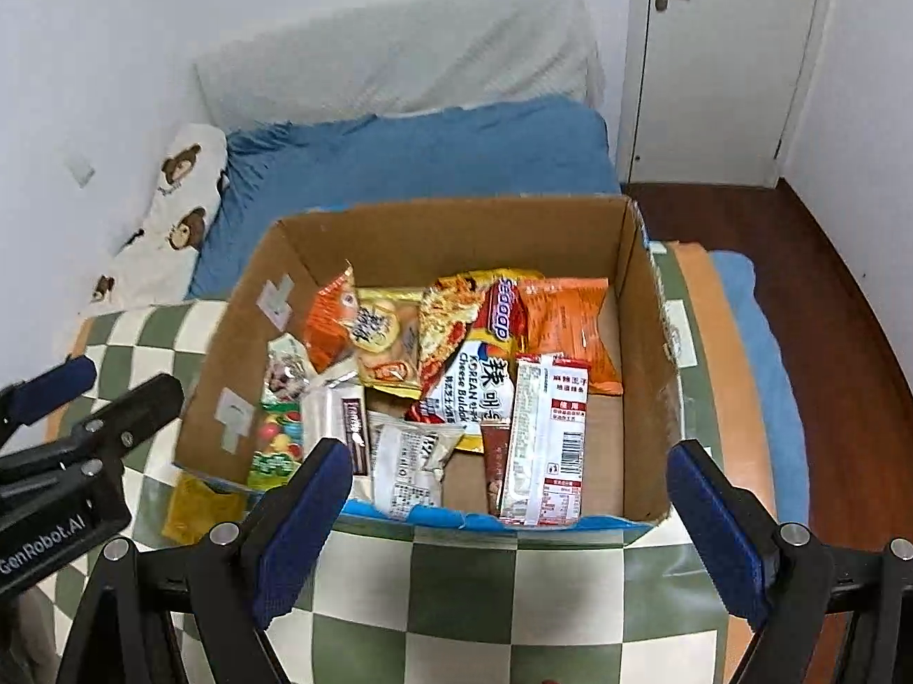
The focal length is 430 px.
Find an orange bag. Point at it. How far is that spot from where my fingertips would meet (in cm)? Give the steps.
Where the fingertips would meet: pixel (510, 443), depth ≈ 12.9 cm
Orange bag: pixel (563, 309), depth ≈ 35.2 cm
Forward = object depth - fingertip depth = 35.2 - 12.9 = 22.3 cm
Right of the fingertips ≈ 4.5 cm
Down from the fingertips ≈ -4.9 cm
Total distance = √(forward² + right² + down²) = √(22.3² + 4.5² + (-4.9)²) = 23.3 cm
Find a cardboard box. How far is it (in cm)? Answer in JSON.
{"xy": [411, 243], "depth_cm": 38.5}
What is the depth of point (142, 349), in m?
0.38
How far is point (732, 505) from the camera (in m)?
0.08
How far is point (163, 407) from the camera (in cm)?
11.9
